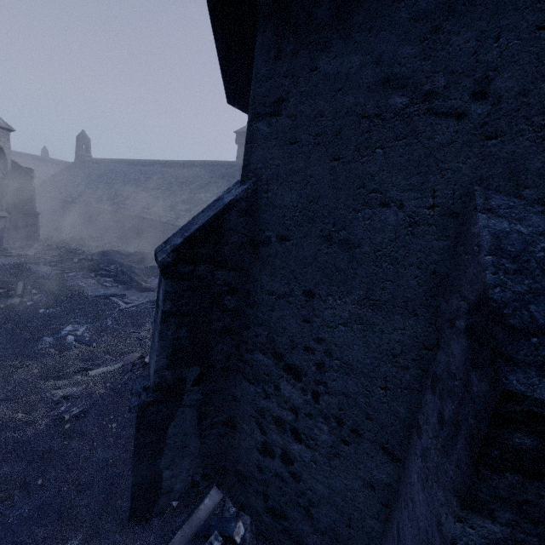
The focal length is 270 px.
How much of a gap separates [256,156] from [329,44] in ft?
4.29

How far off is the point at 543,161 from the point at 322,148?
1.76m

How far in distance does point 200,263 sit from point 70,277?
48.0 feet

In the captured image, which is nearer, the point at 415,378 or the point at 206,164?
the point at 415,378

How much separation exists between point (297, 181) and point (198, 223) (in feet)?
4.12

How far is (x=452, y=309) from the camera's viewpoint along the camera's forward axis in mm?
2129

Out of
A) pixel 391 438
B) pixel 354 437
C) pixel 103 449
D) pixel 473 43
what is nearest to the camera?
pixel 473 43

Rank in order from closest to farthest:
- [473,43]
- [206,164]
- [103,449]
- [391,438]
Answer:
[473,43], [391,438], [103,449], [206,164]

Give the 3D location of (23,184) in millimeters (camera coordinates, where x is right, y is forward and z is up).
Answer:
(-17267, 18891, 6110)

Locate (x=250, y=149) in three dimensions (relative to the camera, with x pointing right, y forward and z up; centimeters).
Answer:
(-27, 340, 154)

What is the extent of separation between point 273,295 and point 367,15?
2.92 meters

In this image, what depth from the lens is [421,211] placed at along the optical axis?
241 centimetres

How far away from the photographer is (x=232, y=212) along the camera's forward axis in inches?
130

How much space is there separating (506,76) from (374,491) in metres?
3.93

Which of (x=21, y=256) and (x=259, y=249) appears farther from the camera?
(x=21, y=256)

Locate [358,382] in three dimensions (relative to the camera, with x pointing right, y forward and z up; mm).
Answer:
(905, 2883, -1167)

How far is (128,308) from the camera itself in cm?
1112

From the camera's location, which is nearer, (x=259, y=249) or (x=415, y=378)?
(x=415, y=378)

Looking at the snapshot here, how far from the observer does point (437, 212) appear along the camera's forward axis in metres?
2.34

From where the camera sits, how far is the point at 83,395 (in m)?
6.02

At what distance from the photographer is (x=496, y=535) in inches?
60.2

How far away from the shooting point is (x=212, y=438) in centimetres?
402

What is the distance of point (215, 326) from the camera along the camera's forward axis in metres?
3.57
